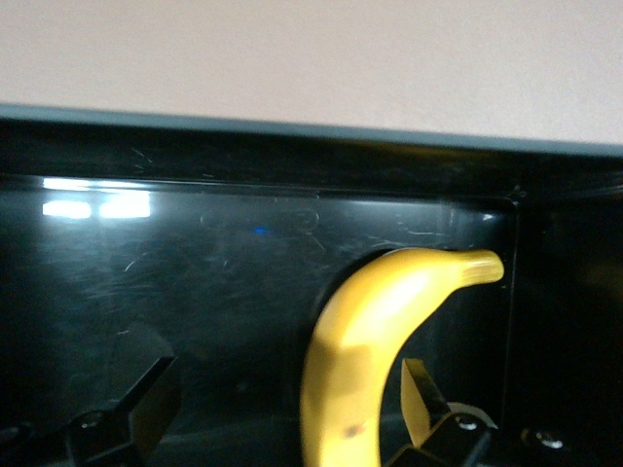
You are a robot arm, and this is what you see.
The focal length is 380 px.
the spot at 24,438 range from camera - 97 mm
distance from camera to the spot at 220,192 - 192 mm
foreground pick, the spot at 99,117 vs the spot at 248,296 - the spot at 99,117
